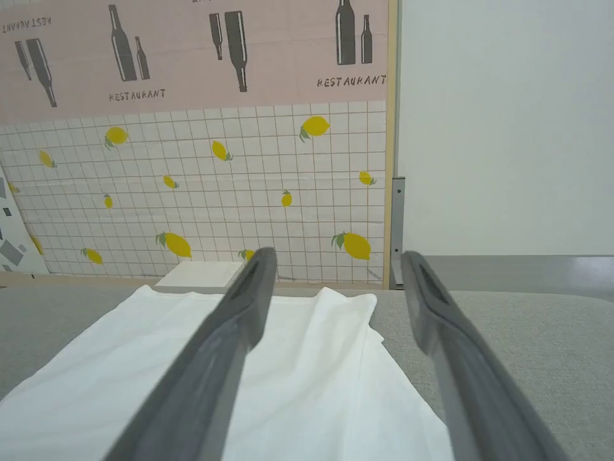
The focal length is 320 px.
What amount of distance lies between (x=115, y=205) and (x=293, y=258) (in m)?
0.609

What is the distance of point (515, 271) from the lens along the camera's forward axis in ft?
3.472

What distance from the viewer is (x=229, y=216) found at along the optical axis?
3.264 ft

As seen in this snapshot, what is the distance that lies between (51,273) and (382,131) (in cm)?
131.3

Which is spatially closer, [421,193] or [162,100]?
[162,100]

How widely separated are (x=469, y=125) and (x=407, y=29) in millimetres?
321

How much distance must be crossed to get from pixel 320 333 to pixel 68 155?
1.059m

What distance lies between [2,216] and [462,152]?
1.590 meters

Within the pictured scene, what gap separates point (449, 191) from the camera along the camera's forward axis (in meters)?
0.987

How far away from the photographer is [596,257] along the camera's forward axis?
98.8cm

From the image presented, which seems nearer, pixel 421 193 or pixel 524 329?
pixel 524 329

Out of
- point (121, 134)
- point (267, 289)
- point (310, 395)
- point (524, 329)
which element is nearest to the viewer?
point (267, 289)

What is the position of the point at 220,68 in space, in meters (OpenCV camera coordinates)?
(-0.226, -0.422, 0.831)

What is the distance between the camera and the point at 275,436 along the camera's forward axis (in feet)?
0.833

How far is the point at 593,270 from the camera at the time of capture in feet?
3.417

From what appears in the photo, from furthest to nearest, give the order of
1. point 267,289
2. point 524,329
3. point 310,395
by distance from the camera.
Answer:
1. point 524,329
2. point 310,395
3. point 267,289

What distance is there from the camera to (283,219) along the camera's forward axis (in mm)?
964

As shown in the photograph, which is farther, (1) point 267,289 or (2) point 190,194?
(2) point 190,194

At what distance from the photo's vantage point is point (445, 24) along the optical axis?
2.647 ft

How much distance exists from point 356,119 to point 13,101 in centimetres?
103.7

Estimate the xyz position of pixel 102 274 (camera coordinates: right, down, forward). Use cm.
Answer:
(-74.7, 16.1, 118.5)

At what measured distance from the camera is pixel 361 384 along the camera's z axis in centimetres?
29.3

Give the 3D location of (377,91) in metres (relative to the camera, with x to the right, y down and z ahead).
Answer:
(0.177, -0.349, 0.784)
